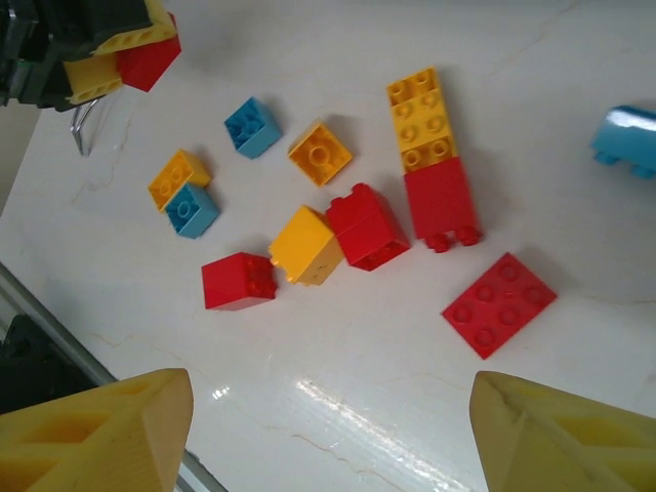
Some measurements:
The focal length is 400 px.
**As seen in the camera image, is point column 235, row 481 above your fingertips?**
no

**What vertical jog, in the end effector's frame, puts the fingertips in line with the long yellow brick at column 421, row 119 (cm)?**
up by 3.2 cm

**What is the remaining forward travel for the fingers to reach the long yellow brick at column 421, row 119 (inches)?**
7.0 in

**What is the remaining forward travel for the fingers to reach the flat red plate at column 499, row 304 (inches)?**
3.9 in

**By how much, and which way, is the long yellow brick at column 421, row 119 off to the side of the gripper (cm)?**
right by 5.4 cm

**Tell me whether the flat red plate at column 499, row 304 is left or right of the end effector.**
right

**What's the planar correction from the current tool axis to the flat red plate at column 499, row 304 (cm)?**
right by 8.5 cm, then down by 4.4 cm

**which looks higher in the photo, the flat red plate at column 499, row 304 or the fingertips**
the flat red plate at column 499, row 304

